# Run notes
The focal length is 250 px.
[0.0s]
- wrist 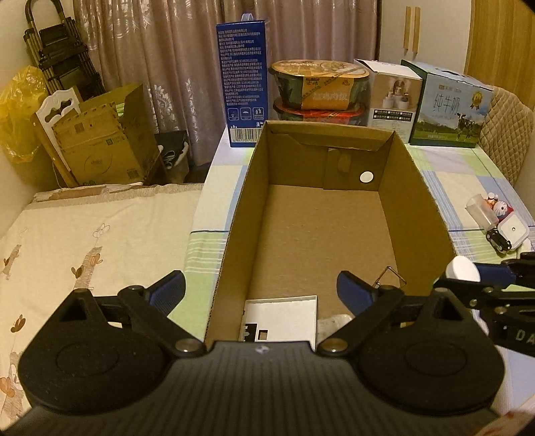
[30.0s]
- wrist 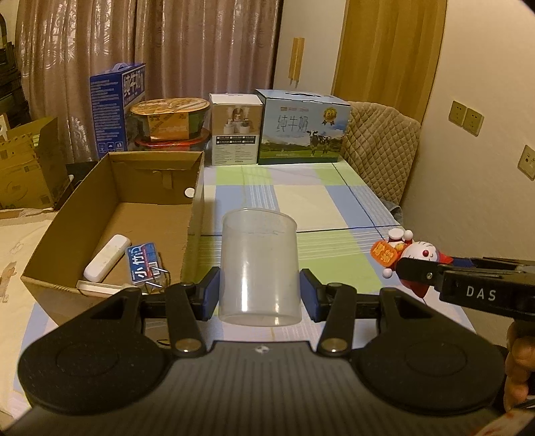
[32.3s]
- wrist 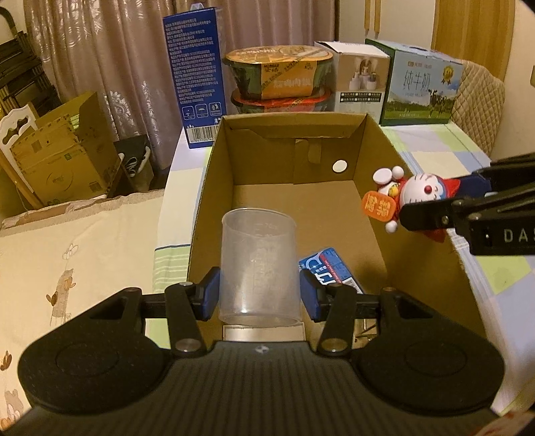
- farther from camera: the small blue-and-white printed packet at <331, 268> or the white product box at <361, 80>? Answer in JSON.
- {"result": "white product box"}
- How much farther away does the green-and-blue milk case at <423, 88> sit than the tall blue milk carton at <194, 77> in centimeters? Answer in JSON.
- {"result_cm": 8.2}
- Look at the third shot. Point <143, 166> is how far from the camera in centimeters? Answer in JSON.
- {"result_cm": 133.1}
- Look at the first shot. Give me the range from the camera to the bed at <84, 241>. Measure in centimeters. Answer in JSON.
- {"result_cm": 74.4}
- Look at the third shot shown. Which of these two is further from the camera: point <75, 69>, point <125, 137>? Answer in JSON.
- {"result": "point <125, 137>"}
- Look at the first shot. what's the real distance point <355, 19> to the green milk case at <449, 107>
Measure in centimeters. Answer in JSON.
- {"result_cm": 105.7}
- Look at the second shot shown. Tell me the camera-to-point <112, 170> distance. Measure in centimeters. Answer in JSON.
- {"result_cm": 46.1}
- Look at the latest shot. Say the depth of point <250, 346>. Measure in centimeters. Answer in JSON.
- {"result_cm": 6.0}
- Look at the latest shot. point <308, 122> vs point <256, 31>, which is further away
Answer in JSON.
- {"result": "point <256, 31>"}
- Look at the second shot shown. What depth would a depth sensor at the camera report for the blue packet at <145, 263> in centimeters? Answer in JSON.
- {"result_cm": 35.8}
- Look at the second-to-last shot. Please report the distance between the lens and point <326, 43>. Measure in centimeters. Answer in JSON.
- {"result_cm": 75.9}
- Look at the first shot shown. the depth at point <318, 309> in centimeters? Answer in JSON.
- {"result_cm": 28.8}
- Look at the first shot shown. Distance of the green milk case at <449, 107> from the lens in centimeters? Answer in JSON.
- {"result_cm": 45.4}
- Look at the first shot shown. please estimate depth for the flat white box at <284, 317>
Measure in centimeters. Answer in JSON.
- {"result_cm": 27.1}
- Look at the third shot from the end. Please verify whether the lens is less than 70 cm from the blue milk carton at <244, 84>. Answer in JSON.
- {"result": true}
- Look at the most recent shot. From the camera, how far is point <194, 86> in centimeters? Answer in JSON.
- {"result_cm": 39.8}
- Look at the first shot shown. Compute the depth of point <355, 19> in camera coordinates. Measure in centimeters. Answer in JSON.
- {"result_cm": 105.9}
